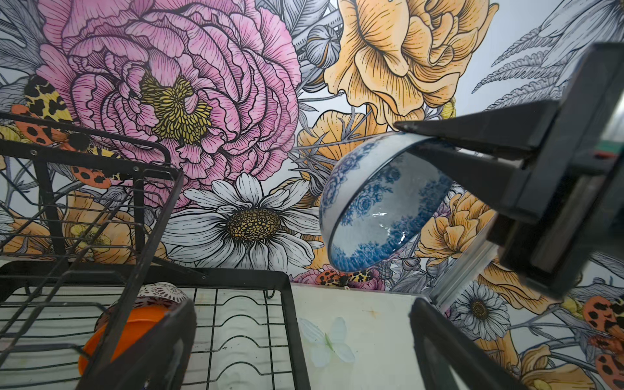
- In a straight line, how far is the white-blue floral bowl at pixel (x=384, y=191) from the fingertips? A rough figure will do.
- around 14 cm
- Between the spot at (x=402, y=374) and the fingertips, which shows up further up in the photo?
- the fingertips
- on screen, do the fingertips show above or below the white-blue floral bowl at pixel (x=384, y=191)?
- below
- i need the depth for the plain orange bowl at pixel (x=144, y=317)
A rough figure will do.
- around 26 cm
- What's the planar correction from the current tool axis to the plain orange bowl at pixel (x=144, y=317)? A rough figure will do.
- 18 cm left and 15 cm down
